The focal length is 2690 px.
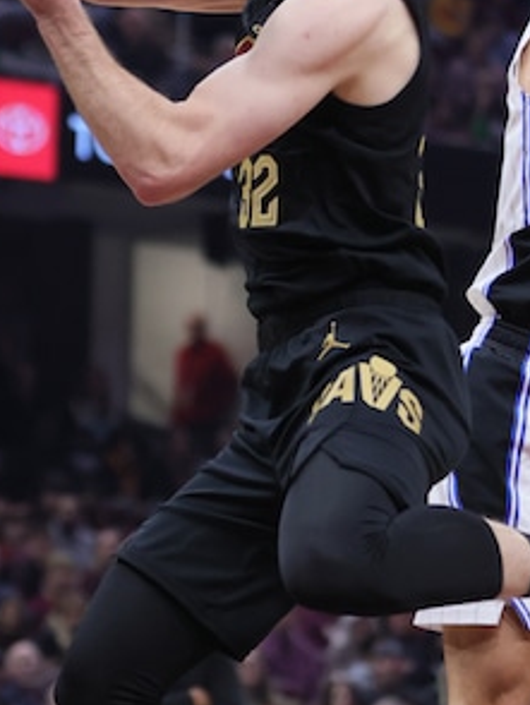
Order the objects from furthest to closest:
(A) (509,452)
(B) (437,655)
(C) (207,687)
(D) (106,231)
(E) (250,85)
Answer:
(D) (106,231), (B) (437,655), (C) (207,687), (A) (509,452), (E) (250,85)

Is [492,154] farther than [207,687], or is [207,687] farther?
[492,154]

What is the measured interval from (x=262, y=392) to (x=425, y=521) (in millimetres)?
499

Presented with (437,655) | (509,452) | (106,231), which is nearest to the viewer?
(509,452)

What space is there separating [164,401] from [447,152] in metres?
4.19

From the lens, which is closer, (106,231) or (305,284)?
(305,284)

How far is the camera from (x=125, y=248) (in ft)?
73.0

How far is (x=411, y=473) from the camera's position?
5129 millimetres

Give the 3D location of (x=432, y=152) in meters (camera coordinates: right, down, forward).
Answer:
(1.19, -1.42, 19.05)

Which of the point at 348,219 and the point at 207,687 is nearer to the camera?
the point at 348,219

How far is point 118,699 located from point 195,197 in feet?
47.1

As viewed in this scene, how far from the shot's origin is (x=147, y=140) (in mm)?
4924

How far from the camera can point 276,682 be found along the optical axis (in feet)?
54.1

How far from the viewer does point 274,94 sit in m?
5.02

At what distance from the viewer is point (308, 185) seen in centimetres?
528

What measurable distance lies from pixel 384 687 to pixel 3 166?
4.28 m

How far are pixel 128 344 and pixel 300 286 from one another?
56.0 ft

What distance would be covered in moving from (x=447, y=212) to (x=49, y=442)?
327cm

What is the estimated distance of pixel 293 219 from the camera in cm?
527

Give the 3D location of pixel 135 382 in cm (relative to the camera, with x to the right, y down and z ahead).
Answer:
(-108, 25, 2253)

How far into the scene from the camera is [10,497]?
60.7 feet

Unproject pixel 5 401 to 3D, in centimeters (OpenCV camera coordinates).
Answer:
(-187, 36, 1951)

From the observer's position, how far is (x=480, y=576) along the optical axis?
5.12m
